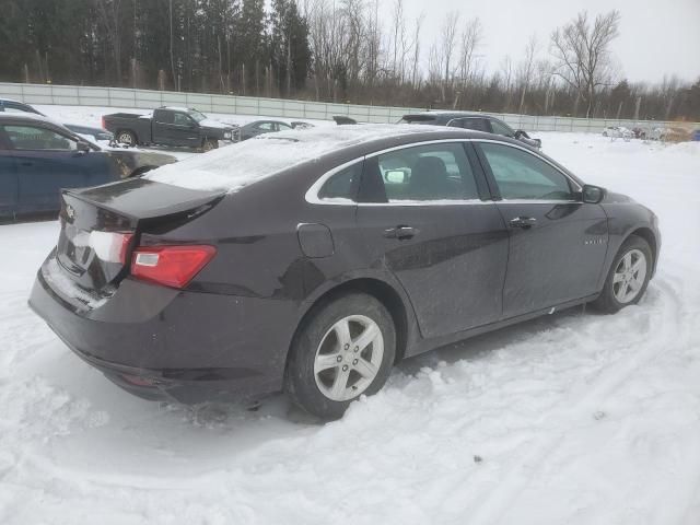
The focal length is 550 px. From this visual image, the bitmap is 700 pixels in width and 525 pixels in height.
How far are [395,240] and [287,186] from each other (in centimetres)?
69

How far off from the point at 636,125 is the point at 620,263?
52.1m

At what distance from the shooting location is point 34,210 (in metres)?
7.35

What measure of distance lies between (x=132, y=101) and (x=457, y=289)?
40.1 meters

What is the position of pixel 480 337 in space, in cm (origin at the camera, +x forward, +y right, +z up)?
(420, 100, -57)

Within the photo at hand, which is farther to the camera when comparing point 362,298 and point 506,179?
point 506,179

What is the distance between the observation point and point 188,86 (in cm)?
5678

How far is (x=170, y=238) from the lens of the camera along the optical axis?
2443 millimetres

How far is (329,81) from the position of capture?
5509 cm

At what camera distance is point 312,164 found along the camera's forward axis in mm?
2910

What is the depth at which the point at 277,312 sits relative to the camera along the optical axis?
2611 mm

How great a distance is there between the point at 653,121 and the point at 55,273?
58.6 meters

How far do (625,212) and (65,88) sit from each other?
39.9 m

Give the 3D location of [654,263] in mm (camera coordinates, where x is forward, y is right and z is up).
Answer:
(4930, 2724, -5)

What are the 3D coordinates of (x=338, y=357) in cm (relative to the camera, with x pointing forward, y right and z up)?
(292, -6, -50)

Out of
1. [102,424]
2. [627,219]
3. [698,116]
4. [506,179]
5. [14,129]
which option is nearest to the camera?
[102,424]

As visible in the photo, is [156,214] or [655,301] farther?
[655,301]

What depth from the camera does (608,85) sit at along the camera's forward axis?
6788 cm

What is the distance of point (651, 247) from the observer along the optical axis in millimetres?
4910

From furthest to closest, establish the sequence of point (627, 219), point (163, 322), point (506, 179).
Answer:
1. point (627, 219)
2. point (506, 179)
3. point (163, 322)

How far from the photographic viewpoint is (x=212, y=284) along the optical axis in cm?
245

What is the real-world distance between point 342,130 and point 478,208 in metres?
1.01

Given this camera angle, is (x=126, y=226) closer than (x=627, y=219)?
Yes
